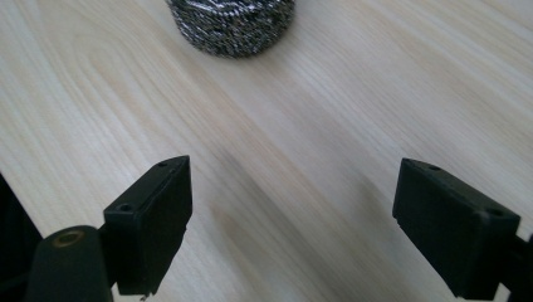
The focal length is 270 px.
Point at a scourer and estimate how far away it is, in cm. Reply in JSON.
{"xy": [231, 24], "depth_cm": 11.1}
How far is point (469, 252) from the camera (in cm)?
6.3
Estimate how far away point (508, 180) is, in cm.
11.0
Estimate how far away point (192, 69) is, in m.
0.134
